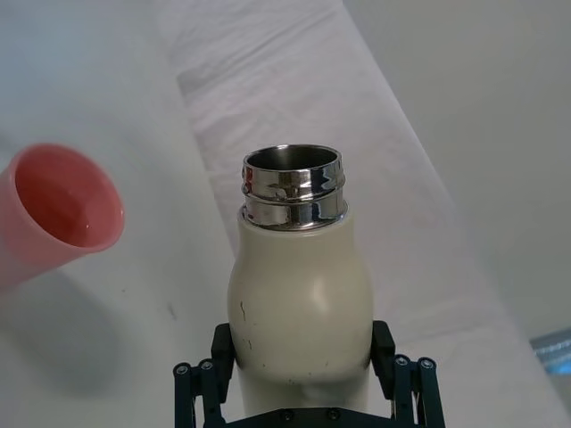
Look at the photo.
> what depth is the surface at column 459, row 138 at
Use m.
0.752m.
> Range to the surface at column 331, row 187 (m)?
0.133m.
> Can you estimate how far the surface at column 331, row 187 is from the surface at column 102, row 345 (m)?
0.238m.
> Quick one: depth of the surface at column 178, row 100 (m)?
0.587m.
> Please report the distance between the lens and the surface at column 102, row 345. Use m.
0.270m.
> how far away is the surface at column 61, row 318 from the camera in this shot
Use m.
0.252m.
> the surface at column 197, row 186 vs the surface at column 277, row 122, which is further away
The surface at column 277, row 122.
